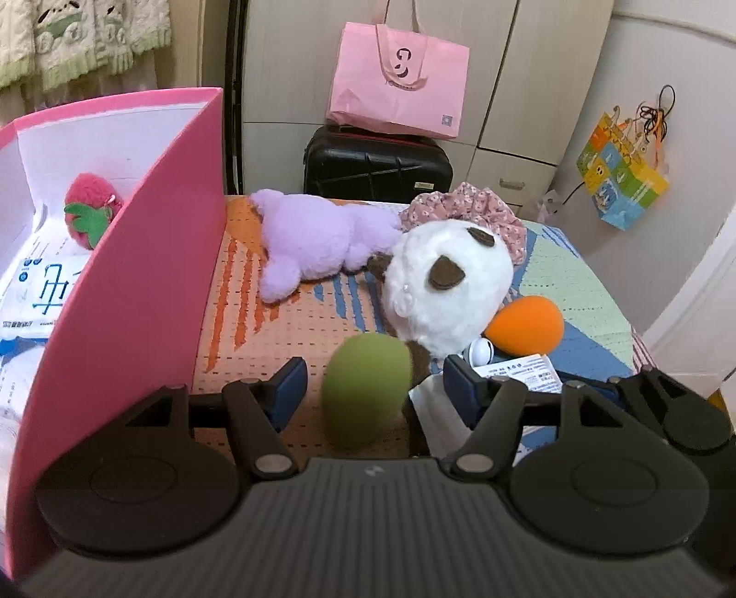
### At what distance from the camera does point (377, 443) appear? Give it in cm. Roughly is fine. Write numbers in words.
Fifteen centimetres

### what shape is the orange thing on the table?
egg-shaped, like a teardrop

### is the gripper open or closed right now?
it's open, with a wide gap between its two fingers.

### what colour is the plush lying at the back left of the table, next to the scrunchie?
light purple

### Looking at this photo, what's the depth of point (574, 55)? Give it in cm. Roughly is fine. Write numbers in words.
Seventy-three centimetres

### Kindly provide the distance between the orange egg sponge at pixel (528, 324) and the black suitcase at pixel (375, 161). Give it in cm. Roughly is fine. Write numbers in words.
Sixty-three centimetres

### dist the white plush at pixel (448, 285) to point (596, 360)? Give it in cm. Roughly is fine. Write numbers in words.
Fifteen centimetres

